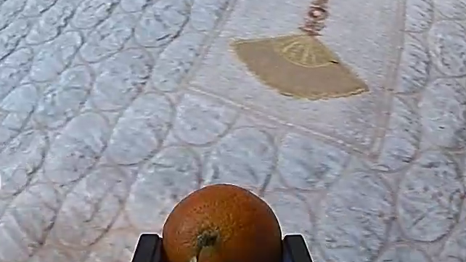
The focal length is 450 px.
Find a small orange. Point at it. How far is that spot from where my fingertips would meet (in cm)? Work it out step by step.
Where the fingertips would meet: pixel (215, 258), depth ~ 12.9 cm
Small orange: pixel (223, 234), depth ~ 10.9 cm
Ahead = object depth - fingertip depth = 10.9 - 12.9 = -2.0 cm
Right of the fingertips ~ 0.2 cm
Down from the fingertips ~ -1.2 cm
Total distance = sqrt(ahead**2 + right**2 + down**2) = sqrt((-2.0)**2 + 0.2**2 + (-1.2)**2) = 2.3 cm
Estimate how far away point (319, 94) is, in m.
0.22
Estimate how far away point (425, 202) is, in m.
0.18
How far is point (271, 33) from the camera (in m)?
0.25
